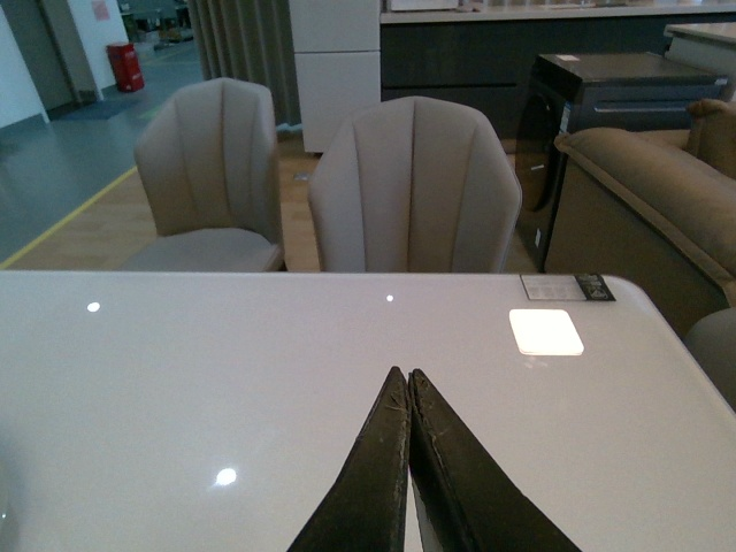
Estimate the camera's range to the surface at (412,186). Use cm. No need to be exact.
About 105 cm

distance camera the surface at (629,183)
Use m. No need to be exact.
About 1.33 m

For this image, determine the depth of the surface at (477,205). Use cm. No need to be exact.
About 101 cm

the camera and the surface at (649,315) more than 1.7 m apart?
No

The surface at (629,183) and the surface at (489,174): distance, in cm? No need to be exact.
About 61 cm

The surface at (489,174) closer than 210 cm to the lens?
Yes

